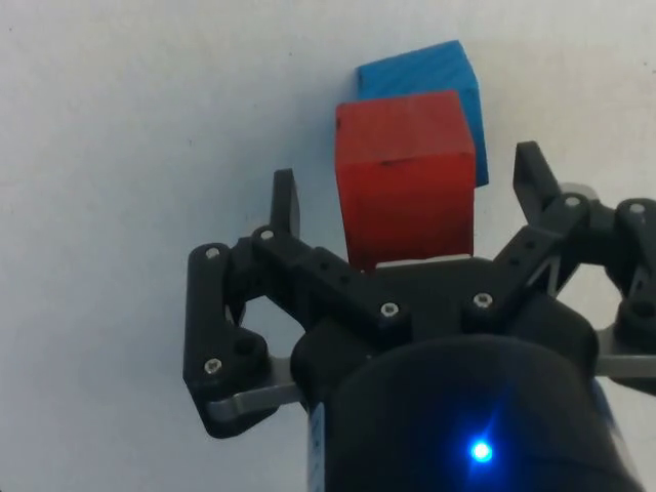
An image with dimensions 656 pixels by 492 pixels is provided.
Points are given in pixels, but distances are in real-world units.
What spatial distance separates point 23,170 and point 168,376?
0.565 ft

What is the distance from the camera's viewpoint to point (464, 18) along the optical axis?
0.284m

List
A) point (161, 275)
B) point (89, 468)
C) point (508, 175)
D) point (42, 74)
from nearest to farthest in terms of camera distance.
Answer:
1. point (42, 74)
2. point (508, 175)
3. point (161, 275)
4. point (89, 468)

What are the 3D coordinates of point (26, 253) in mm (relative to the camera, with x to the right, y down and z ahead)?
(-180, -2, 372)

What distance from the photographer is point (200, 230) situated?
1.176ft

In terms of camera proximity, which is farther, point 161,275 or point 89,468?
point 89,468

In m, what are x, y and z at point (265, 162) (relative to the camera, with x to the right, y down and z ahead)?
(-0.034, -0.050, 0.330)

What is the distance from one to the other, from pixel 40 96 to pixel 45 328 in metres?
0.166

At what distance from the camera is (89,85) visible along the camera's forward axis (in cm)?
30.6

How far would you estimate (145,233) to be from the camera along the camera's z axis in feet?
1.183

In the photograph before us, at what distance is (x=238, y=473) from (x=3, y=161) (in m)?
0.303

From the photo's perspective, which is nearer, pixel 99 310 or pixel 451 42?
pixel 451 42

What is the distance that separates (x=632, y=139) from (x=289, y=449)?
1.072 feet

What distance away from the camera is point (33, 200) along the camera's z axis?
13.71 inches

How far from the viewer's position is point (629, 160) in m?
0.328

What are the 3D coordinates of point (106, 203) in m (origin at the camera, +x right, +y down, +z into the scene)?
(-0.124, -0.030, 0.349)

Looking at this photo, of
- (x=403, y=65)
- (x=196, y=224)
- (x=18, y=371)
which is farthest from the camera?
(x=18, y=371)

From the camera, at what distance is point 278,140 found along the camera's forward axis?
1.059 ft

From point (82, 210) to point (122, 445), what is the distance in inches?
8.67

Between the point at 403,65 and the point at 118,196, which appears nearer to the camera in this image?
the point at 403,65

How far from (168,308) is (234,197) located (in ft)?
0.319

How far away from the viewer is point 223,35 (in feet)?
0.949

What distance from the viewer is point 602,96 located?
307 mm
